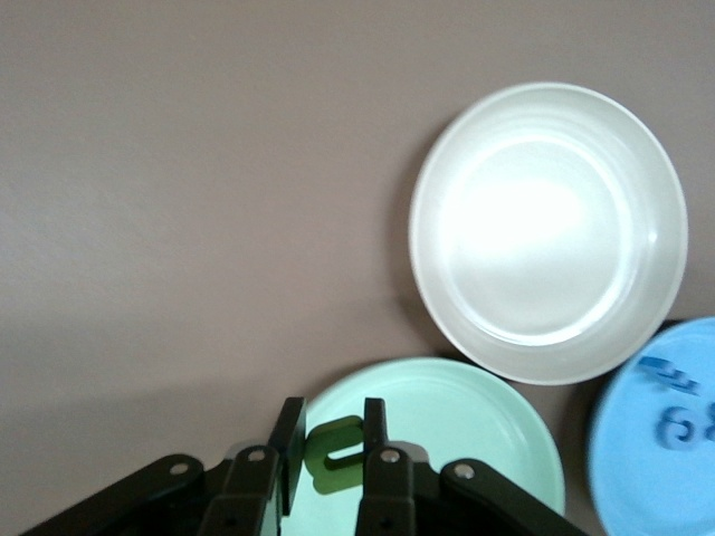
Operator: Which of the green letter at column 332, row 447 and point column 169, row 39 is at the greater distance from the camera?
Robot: point column 169, row 39
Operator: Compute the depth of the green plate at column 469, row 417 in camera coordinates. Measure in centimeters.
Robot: 29.9cm
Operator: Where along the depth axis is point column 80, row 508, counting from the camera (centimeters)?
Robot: 9.4cm
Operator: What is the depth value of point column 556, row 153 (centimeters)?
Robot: 30.4cm
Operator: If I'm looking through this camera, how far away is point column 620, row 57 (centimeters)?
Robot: 31.8cm
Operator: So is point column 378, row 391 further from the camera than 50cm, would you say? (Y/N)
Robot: N
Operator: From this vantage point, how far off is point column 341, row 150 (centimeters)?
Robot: 28.7cm
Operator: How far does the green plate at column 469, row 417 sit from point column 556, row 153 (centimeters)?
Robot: 19.5cm
